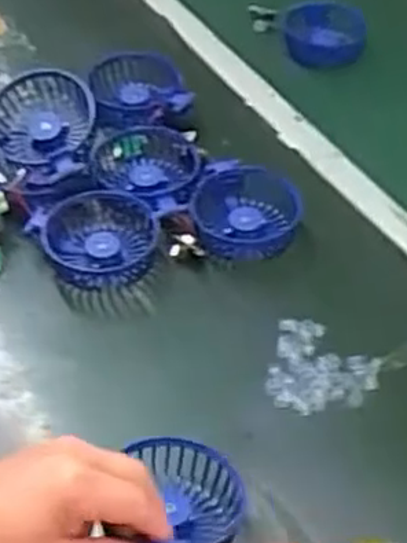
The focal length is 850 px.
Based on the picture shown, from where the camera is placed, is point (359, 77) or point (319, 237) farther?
point (359, 77)

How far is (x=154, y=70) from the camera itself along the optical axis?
77.6 centimetres

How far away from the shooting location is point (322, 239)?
70.3 cm

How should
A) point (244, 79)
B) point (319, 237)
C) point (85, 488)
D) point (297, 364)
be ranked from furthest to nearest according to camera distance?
1. point (244, 79)
2. point (319, 237)
3. point (297, 364)
4. point (85, 488)

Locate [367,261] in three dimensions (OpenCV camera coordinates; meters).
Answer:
(0.130, -0.007, 0.679)

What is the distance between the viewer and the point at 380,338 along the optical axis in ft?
2.019

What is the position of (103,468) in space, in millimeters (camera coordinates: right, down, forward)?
(-53, 105, 448)

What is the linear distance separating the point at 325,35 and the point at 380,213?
0.275m

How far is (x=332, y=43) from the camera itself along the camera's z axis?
914mm

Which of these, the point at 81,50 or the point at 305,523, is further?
the point at 81,50

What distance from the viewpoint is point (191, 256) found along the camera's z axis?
2.181ft

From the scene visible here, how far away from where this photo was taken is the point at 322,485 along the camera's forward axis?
0.546m

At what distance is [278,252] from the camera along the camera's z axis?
67.7 cm

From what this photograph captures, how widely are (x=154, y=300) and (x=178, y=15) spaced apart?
0.382 meters

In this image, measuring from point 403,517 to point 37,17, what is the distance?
2.062 ft

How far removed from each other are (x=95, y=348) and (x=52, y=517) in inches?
8.47

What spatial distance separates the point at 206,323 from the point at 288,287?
7.5 cm

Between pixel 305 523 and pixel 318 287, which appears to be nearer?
pixel 305 523

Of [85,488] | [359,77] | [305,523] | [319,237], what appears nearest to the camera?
[85,488]

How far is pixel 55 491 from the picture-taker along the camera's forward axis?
42.1 centimetres

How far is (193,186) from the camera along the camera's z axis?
2.274 ft

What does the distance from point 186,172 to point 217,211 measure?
0.054 metres

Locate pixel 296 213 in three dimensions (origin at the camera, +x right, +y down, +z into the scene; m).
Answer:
(0.074, -0.045, 0.683)
